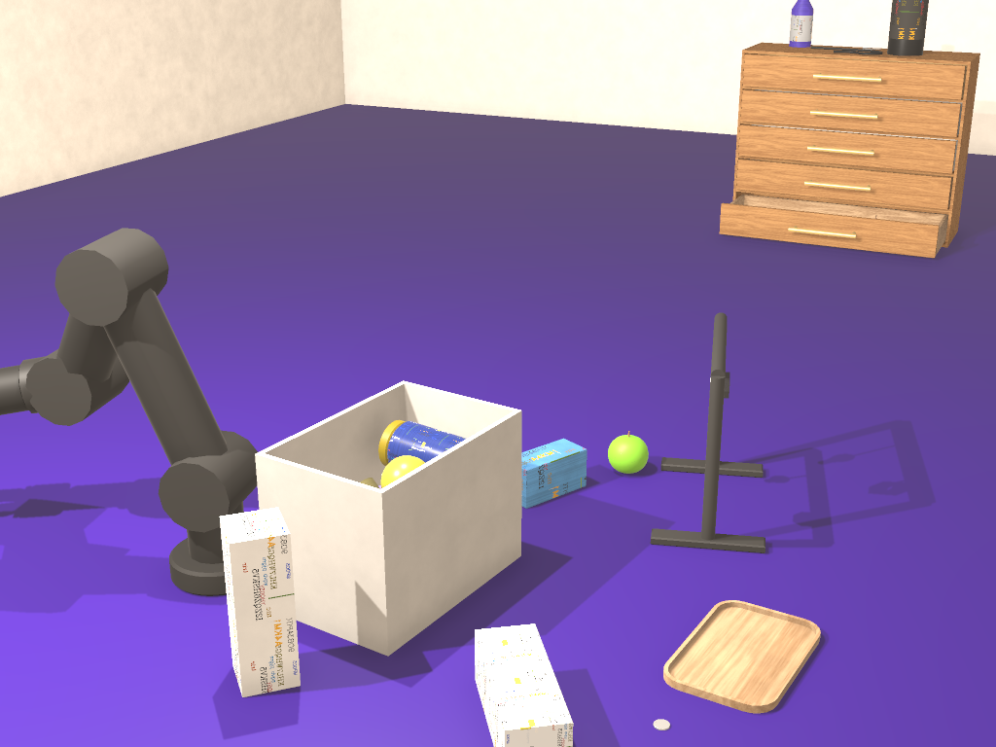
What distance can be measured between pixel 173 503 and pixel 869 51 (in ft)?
7.788

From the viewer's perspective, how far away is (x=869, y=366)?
2.502 m

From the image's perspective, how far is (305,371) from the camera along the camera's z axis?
2.487 meters

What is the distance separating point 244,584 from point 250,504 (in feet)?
1.716

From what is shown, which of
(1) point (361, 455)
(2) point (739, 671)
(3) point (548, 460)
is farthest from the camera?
(3) point (548, 460)

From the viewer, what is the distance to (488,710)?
4.674 ft

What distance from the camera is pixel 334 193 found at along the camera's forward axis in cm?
391.5

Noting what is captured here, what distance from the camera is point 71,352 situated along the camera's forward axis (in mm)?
1706

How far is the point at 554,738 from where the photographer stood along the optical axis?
1.334 metres

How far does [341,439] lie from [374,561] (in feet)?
0.795

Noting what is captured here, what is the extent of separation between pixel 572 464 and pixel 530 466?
0.081 meters

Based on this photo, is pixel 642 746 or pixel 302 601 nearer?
pixel 642 746

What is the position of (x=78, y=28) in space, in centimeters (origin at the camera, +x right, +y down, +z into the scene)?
(-132.2, -108.6, 405.9)

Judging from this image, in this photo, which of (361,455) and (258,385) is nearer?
(361,455)

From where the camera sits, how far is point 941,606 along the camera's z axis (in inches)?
65.86

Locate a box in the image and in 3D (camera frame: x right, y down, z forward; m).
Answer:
(519, 689), at (0.024, 0.339, 1.386)

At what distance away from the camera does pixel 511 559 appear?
177.9cm

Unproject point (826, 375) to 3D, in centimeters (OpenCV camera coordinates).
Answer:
(62.5, 0.5, 245.4)
